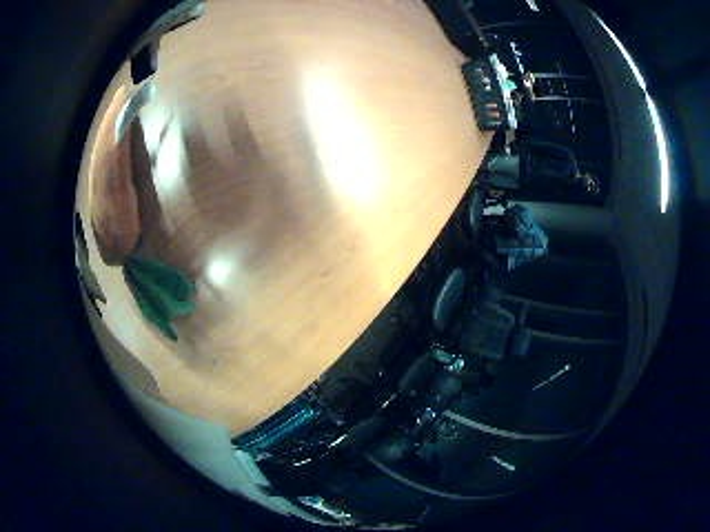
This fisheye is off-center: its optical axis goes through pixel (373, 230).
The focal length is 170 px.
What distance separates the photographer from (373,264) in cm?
22.9

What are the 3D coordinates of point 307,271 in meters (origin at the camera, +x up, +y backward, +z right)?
(-0.047, -0.162, -0.071)

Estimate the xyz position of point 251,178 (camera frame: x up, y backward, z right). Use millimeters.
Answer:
(41, -117, -106)

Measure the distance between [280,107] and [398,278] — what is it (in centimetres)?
28.5

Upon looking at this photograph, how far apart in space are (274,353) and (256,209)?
15.8 cm

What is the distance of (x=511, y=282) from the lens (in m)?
2.036

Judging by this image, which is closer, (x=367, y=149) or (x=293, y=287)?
(x=293, y=287)

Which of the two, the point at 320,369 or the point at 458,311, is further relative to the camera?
the point at 458,311

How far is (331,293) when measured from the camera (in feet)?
0.606

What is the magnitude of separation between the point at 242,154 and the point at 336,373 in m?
1.693

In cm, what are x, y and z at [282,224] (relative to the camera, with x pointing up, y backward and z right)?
(0.2, -14.1, -8.6)

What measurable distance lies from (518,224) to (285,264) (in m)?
1.940

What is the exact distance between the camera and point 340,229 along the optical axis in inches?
7.33

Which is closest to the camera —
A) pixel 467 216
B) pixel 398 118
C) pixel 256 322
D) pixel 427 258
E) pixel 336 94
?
pixel 256 322

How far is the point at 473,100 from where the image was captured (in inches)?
21.78

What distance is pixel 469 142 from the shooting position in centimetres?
50.8

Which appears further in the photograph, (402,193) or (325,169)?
(402,193)

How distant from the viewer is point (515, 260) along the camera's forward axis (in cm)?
126.0

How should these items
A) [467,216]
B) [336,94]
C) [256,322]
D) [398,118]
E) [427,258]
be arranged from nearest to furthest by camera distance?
[256,322] < [336,94] < [398,118] < [467,216] < [427,258]

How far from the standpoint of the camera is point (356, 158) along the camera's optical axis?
190 mm

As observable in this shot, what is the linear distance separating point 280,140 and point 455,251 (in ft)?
7.986

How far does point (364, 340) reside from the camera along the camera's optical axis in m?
1.295

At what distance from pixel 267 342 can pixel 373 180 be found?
0.231 m
